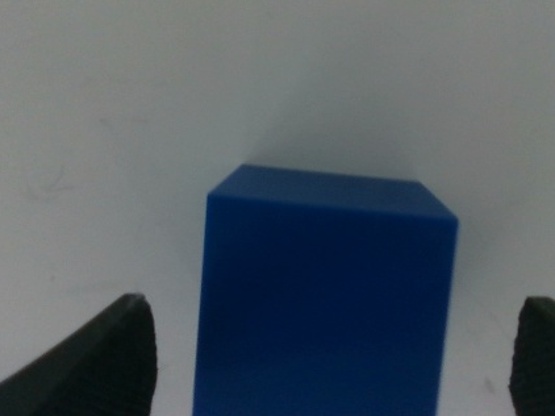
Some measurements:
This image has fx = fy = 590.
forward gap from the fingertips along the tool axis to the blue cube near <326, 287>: 2.0 centimeters
